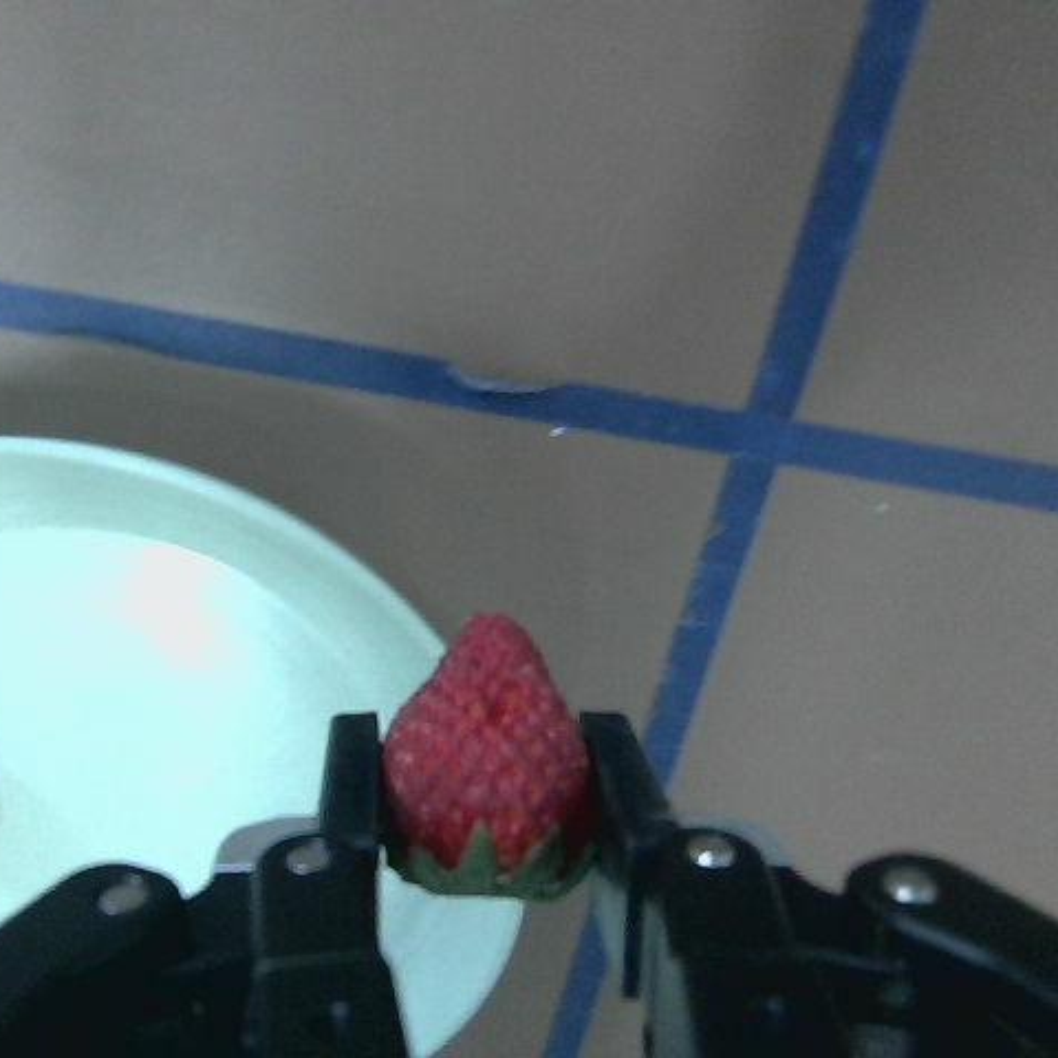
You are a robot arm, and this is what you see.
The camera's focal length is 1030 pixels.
### Tell me if the strawberry located at column 490, row 799 is wider than 0.05 m.
no

### Which one's nearer, the strawberry located at column 490, row 799 or the plate?
Pretty sure it's the strawberry.

### Please give distance of the plate located at column 128, row 633 from the strawberry located at column 490, row 799.
It comes to 0.118 m.

### I'd like the real length of the strawberry located at column 490, row 799, please.
I'd put the strawberry located at column 490, row 799 at 0.039 m.

